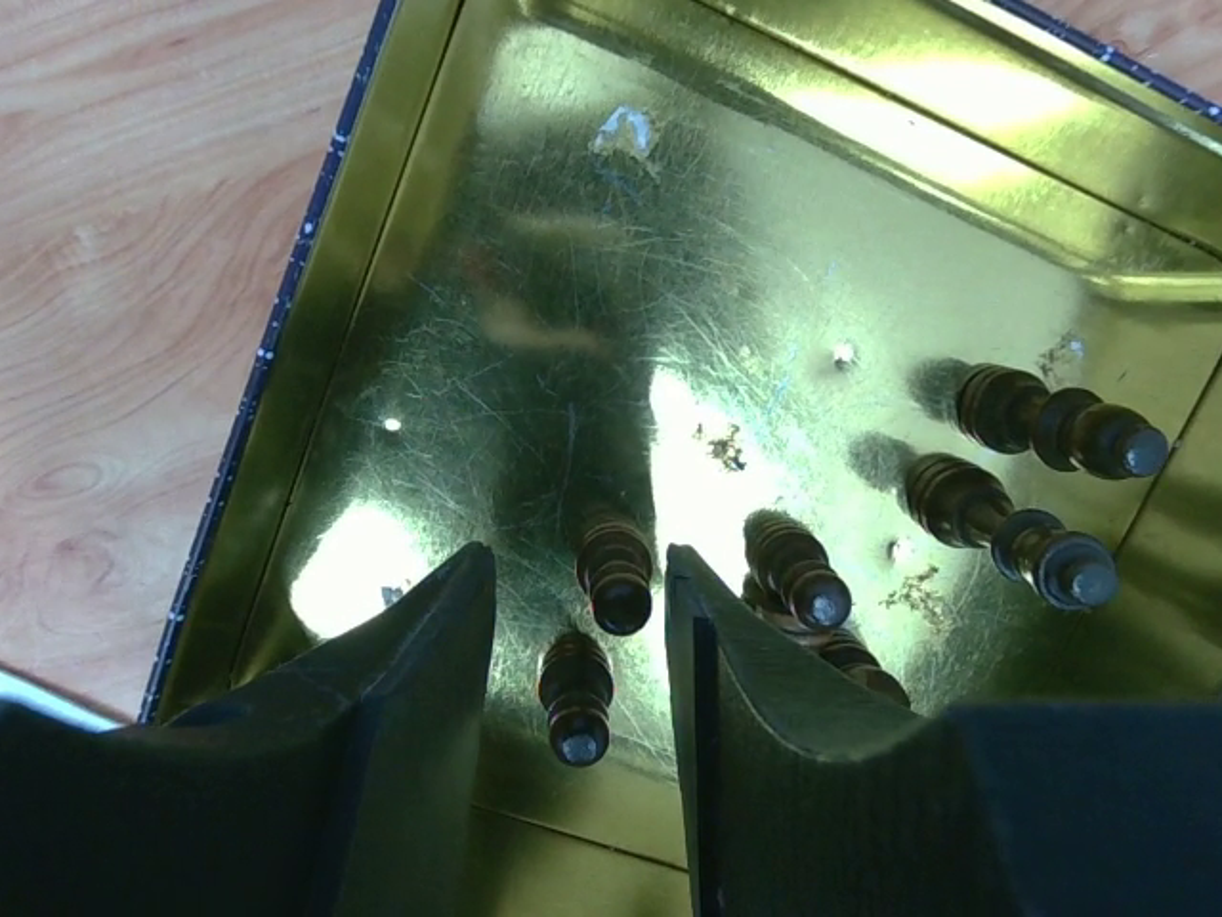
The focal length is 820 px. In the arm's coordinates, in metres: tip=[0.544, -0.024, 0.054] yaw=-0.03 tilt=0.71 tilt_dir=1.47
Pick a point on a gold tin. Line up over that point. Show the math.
Gold tin: pixel (682, 211)
Spot straight below the gripper: (575, 538)
Error right in the picture: about 0.021 m
Error up in the picture: about 0.065 m
Picture right, in the arm's axes = (cos(yaw), sin(yaw)) = (cos(-0.03), sin(-0.03)) = (1.000, -0.030)
Picture up, in the arm's axes = (-sin(yaw), cos(yaw)) = (0.030, 1.000)
Move = error right * picture right + error up * picture up = 0.021 * (1.000, -0.030) + 0.065 * (0.030, 1.000) = (0.023, 0.064) m
Target = tip + move = (0.544, -0.024) + (0.023, 0.064) = (0.567, 0.040) m
Length of the move = sqrt(0.023^2 + 0.064^2) = 0.068 m
Lined up before the move (within 0.02 m)? 0.068 >= 0.02, so no
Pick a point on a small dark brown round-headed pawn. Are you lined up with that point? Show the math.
Small dark brown round-headed pawn: pixel (575, 677)
Spot straight below the gripper: (575, 538)
Error right in the picture: about 0.000 m
Error up in the picture: about -0.027 m
Picture right, in the arm's axes = (cos(yaw), sin(yaw)) = (cos(-0.03), sin(-0.03)) = (1.000, -0.030)
Picture up, in the arm's axes = (-sin(yaw), cos(yaw)) = (0.030, 1.000)
Move = error right * picture right + error up * picture up = 0.000 * (1.000, -0.030) + (-0.027) * (0.030, 1.000) = (-0.001, -0.027) m
Target = tip + move = (0.544, -0.024) + (-0.001, -0.027) = (0.543, -0.051) m
Length of the move = sqrt((-0.001)^2 + (-0.027)^2) = 0.027 m
Lined up (within 0.02 m)? 0.027 >= 0.02, so no
